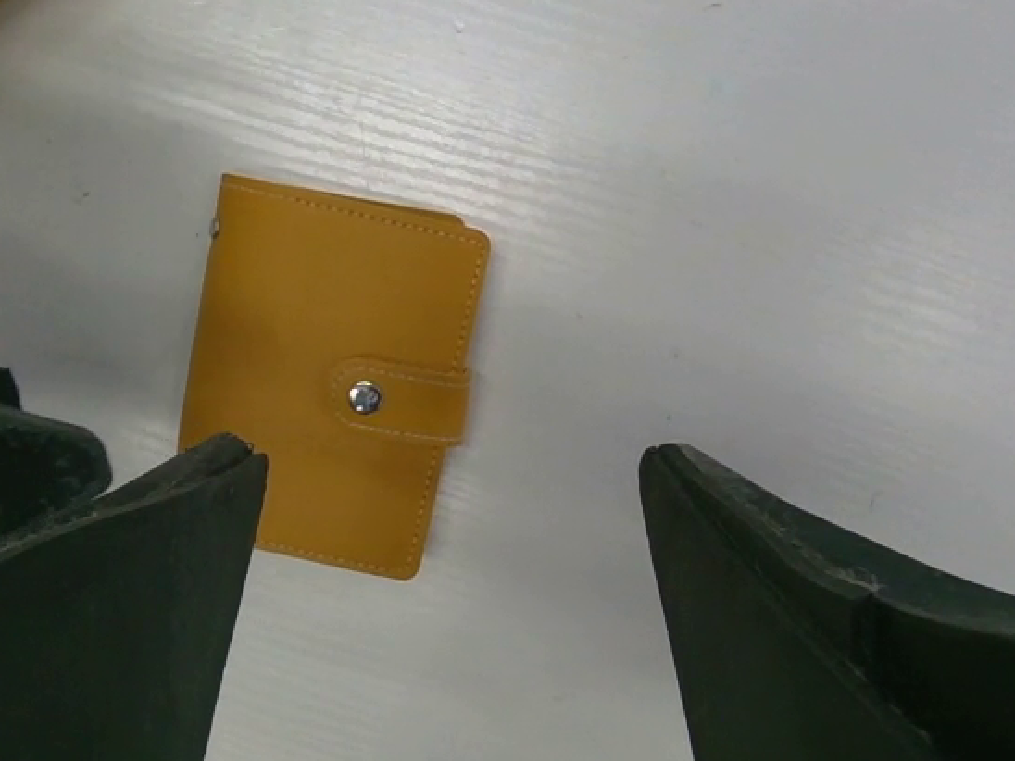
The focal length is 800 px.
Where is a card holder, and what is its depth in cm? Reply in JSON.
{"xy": [345, 274], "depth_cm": 22.4}
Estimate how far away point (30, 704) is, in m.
0.07
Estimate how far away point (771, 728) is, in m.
0.09
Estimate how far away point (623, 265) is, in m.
0.23
